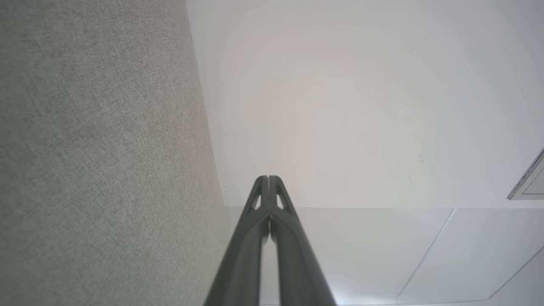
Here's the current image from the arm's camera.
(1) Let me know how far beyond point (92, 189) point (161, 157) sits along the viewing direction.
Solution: around 8 cm
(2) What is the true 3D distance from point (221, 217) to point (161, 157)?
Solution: around 26 cm
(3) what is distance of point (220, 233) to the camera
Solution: around 43 cm
